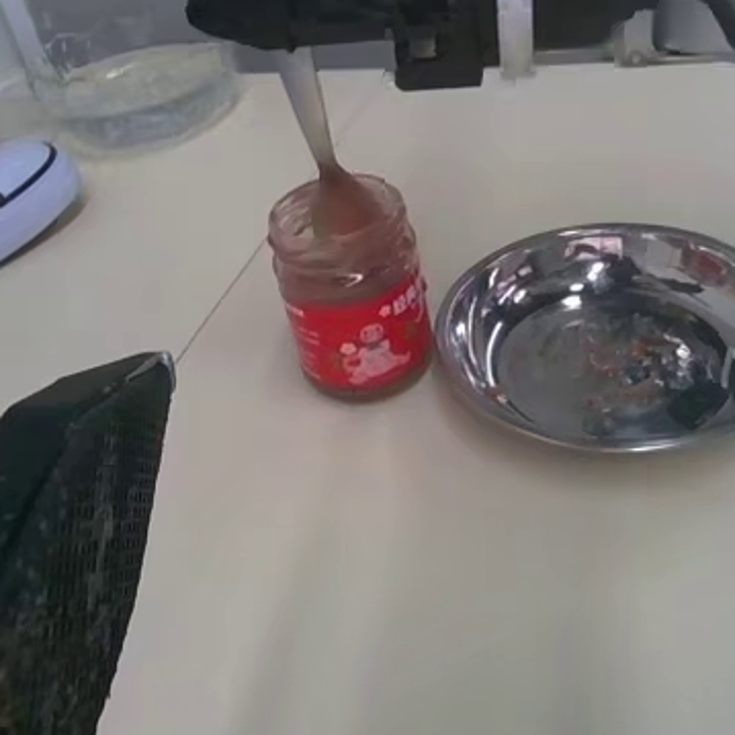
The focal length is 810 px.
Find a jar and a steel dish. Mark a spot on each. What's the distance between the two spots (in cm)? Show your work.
Jar: pixel (351, 285), depth ≈ 32.2 cm
Steel dish: pixel (623, 332), depth ≈ 34.7 cm
Gap across the image ≈ 11.7 cm
Depth gap = 34.7 - 32.2 = 2.5 cm
Straight-line distance = √(gap across the image² + depth gap²) = √(11.7² + 2.5²) = 12.0 cm
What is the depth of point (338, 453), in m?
0.33
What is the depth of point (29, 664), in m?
0.06
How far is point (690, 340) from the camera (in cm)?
33.4
